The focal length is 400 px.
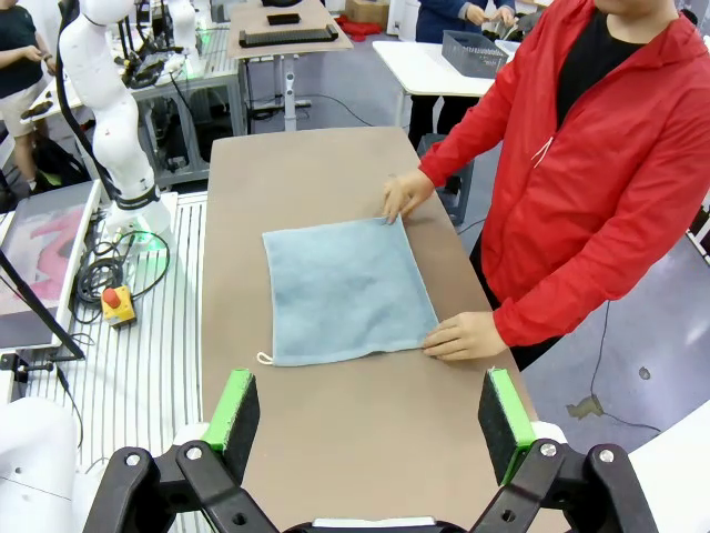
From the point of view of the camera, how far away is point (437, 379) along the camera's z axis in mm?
719

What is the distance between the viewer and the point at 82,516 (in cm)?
37.8

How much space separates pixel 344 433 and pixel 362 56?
4032mm

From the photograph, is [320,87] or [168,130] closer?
[168,130]

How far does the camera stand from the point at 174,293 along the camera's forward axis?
3.143ft

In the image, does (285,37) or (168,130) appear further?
(168,130)

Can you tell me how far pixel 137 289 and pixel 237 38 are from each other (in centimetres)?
139.6

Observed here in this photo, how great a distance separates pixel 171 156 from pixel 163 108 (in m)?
0.31

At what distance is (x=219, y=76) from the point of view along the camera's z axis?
1626 millimetres

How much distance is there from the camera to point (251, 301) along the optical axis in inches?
31.32

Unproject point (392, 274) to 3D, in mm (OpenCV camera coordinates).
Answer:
(76, -1, 860)

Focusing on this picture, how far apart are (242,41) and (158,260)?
120.4cm

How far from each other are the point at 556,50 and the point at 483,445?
68.0cm

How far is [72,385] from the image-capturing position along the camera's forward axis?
771 mm

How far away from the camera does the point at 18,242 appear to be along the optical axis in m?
0.94

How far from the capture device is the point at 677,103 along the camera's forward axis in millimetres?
375

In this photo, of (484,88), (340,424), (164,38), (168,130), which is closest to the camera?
(340,424)

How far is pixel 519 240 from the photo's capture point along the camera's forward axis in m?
0.72

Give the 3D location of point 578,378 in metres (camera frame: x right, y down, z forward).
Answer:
(1.062, 0.492, 1.686)

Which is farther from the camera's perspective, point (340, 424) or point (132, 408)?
point (132, 408)

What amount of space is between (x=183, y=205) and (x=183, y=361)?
53.0 cm

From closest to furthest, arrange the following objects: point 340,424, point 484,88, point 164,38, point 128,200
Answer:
point 340,424 < point 128,200 < point 484,88 < point 164,38

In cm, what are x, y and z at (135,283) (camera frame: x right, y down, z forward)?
(-58.6, 2.3, 96.2)
